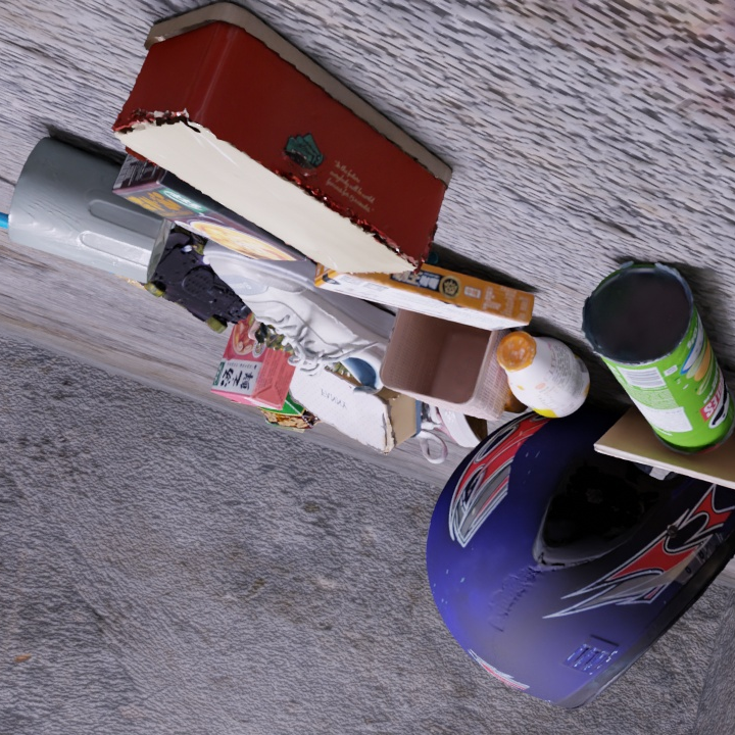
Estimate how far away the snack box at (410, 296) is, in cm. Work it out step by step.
Opposite edges: (316, 267), (532, 318)
Physical size ≈ 16.7 cm
Size in pixels = √((532 - 316)² + (318 - 267)²) = 222 px
Focal length ≈ 940 px
Distance from the camera = focal length × physical size / size in pixels = 940 × 16.7 / 222 = 70.7 cm
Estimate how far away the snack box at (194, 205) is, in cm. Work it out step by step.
Opposite edges: (120, 169), (304, 260)
Physical size ≈ 13.9 cm
Size in pixels = √((304 - 120)² + (260 - 169)²) = 205 px
Distance from the camera = focal length × physical size / size in pixels = 940 × 13.9 / 205 = 63.7 cm
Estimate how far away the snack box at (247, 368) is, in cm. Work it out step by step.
Opposite edges: (252, 314), (224, 397)
Physical size ≈ 9.8 cm
Size in pixels = √((252 - 224)² + (397 - 314)²) = 88 px
Distance from the camera = focal length × physical size / size in pixels = 940 × 9.8 / 88 = 104.7 cm
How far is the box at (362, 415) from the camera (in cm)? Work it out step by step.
Opposite edges: (290, 385), (417, 432)
Physical size ≈ 15.4 cm
Size in pixels = √((417 - 290)² + (432 - 385)²) = 135 px
Distance from the camera = focal length × physical size / size in pixels = 940 × 15.4 / 135 = 107.2 cm
